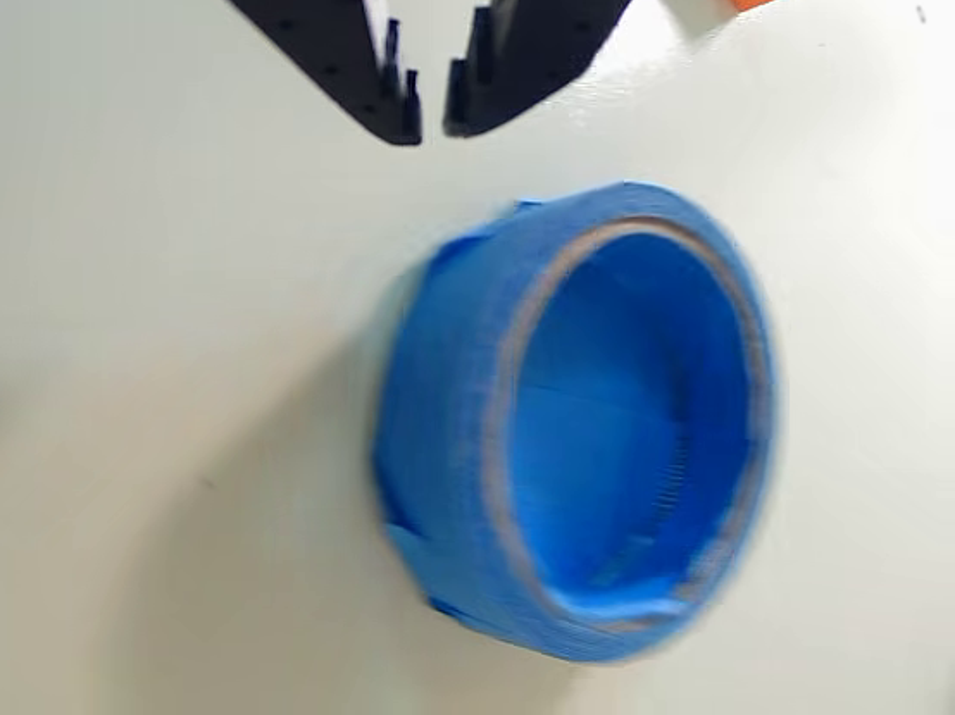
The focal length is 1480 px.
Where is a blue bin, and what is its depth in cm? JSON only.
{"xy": [585, 422], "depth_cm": 18.6}
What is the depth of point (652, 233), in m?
0.177
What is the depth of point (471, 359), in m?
0.161
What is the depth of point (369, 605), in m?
0.174
